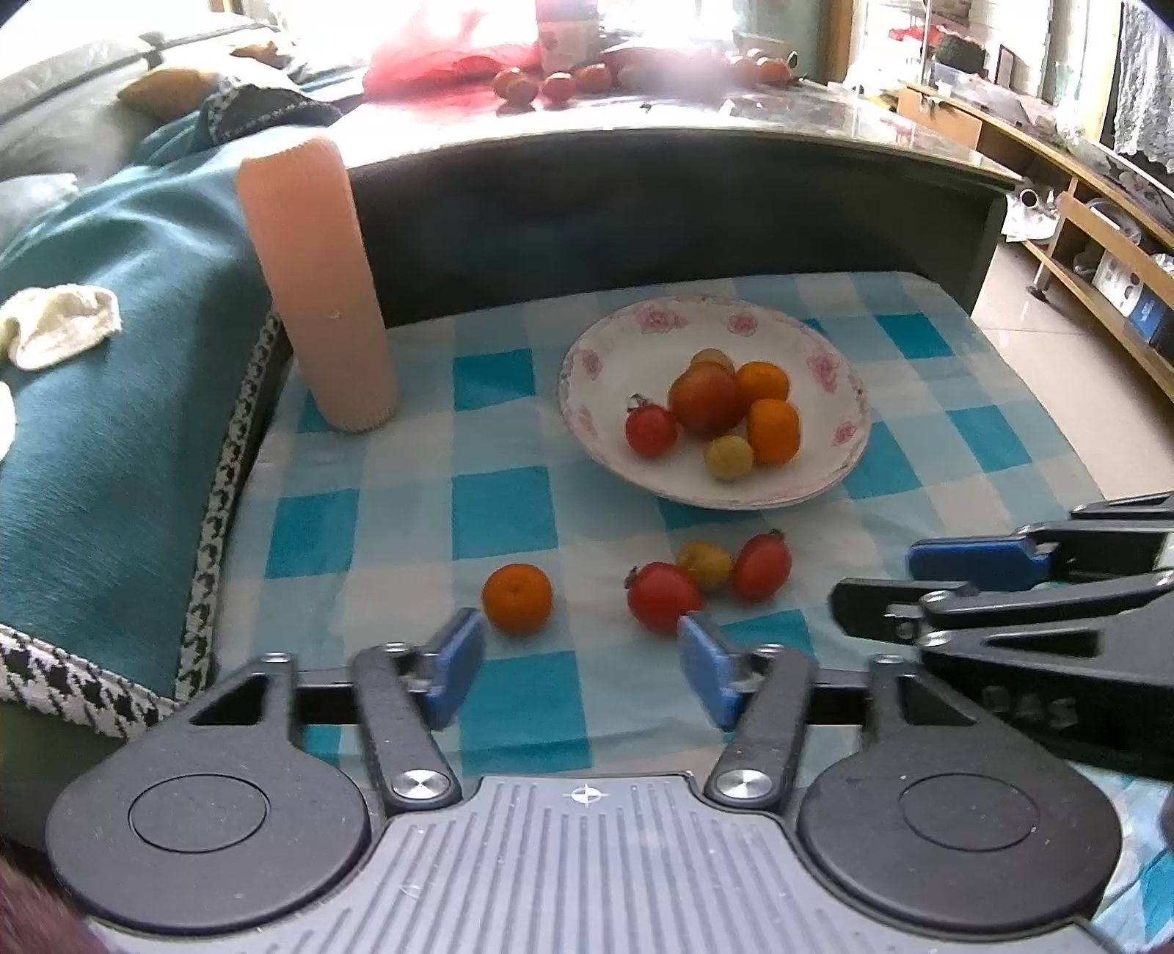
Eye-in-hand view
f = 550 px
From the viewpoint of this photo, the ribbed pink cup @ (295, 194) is 21 centimeters away.
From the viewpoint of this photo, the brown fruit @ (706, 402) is 29 centimeters away.
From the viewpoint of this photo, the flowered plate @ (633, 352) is 35 centimeters away.
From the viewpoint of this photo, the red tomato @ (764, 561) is 25 centimeters away.
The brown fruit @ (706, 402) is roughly 4 centimeters across.
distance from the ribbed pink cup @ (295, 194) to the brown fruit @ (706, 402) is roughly 24 centimeters
